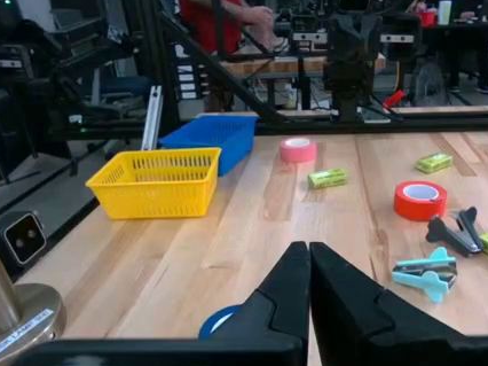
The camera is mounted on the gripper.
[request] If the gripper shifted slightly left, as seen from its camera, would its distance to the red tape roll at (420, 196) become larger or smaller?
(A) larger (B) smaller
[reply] (A) larger
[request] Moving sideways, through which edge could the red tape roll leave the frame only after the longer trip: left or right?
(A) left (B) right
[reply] (A) left
